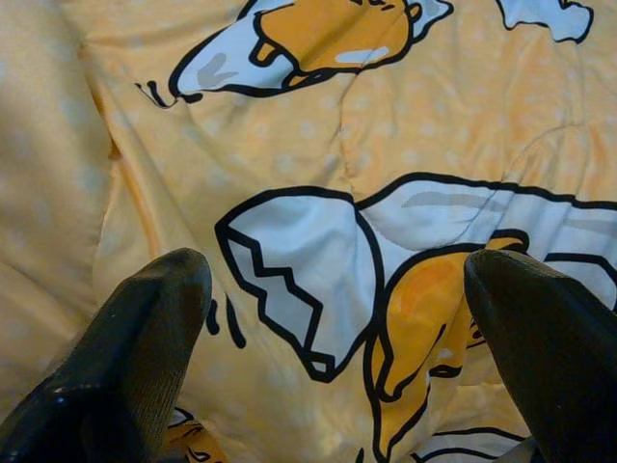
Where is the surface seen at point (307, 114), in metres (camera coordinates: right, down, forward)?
(-0.001, -0.068, 0.238)

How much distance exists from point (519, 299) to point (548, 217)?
204 millimetres

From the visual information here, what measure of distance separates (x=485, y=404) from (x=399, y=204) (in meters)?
0.20

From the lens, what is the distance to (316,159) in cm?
22.9

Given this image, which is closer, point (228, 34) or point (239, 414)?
point (239, 414)

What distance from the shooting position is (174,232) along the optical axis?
185 mm

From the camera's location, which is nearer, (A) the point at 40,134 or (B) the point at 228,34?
(A) the point at 40,134

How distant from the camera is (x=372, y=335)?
0.23 m

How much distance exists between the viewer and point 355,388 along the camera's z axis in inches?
9.01

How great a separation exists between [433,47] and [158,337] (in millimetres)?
304

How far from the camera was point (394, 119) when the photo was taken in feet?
0.83

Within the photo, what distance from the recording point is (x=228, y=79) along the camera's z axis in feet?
0.77

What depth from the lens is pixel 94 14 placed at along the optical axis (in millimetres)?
246

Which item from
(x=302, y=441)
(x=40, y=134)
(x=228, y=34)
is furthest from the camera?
(x=228, y=34)

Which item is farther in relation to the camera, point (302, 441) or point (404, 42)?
point (404, 42)

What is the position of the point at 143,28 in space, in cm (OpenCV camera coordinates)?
(-10.6, -12.6, 24.9)

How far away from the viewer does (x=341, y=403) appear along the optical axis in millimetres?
223

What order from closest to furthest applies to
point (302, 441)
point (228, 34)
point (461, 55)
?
1. point (302, 441)
2. point (228, 34)
3. point (461, 55)

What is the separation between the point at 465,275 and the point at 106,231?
15.7 cm

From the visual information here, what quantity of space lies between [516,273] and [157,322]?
2.89 inches

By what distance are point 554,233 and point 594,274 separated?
44 millimetres

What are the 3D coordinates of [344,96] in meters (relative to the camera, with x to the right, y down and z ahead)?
(0.023, -0.083, 0.251)

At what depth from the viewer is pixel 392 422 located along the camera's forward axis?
24.2 centimetres
